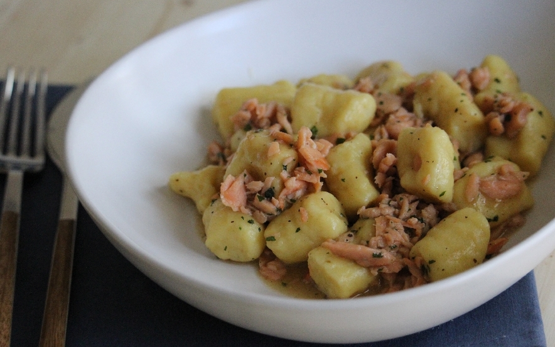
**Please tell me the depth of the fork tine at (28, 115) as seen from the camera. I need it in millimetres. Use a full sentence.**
The estimated depth of the fork tine at (28, 115) from the camera is 433 millimetres.

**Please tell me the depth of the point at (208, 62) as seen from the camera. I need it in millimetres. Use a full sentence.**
The estimated depth of the point at (208, 62) from the camera is 423 millimetres.

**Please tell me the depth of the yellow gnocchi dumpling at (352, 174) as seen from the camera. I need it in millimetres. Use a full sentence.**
The estimated depth of the yellow gnocchi dumpling at (352, 174) from the camera is 338 millimetres.

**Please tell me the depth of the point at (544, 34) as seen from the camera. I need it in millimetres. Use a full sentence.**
The estimated depth of the point at (544, 34) from the camera is 413 millimetres.

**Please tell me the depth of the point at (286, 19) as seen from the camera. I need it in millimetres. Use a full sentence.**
The estimated depth of the point at (286, 19) from the camera is 435 millimetres.

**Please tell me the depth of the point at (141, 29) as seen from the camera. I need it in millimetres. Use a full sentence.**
The estimated depth of the point at (141, 29) from the camera is 541 millimetres.

